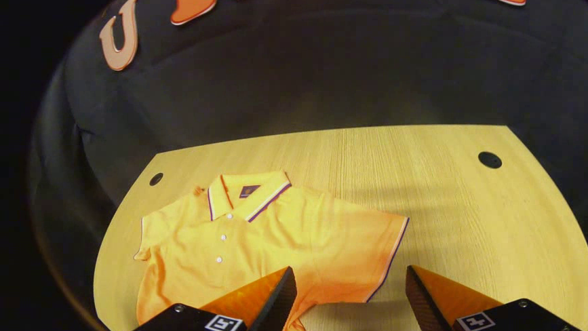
Does the worktop at pixel [488, 233] appear closer to the camera than the point at [237, 143] in this picture?
Yes.
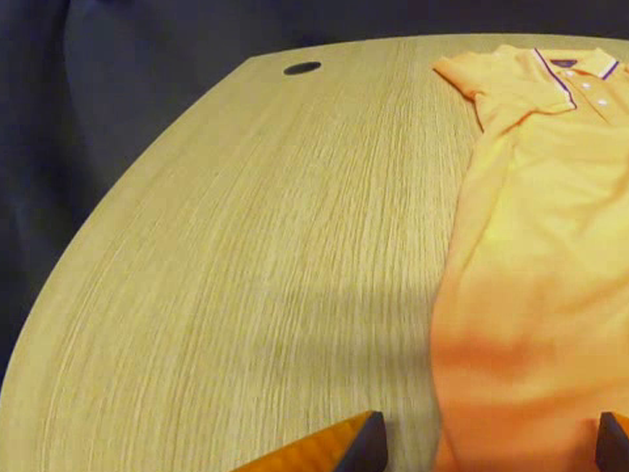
Does the point at [443, 446] appear closer to the camera than the pale wooden table at pixel [216, 266] in this picture?
Yes.
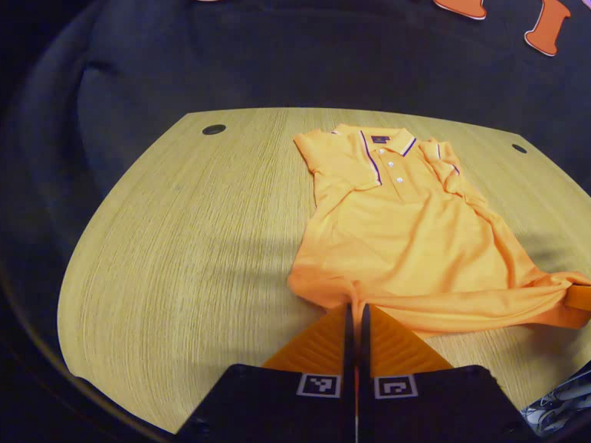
Does the wooden table at pixel [172, 247] appear closer to the camera than the point at [360, 150] in this picture?
Yes.
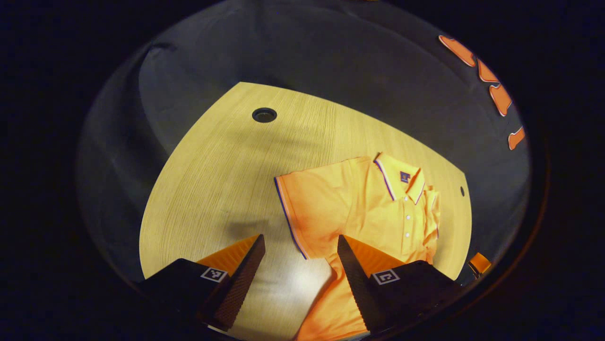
Does the point at [350, 272] appear closer to the camera than the point at [348, 207] in this picture?
Yes.
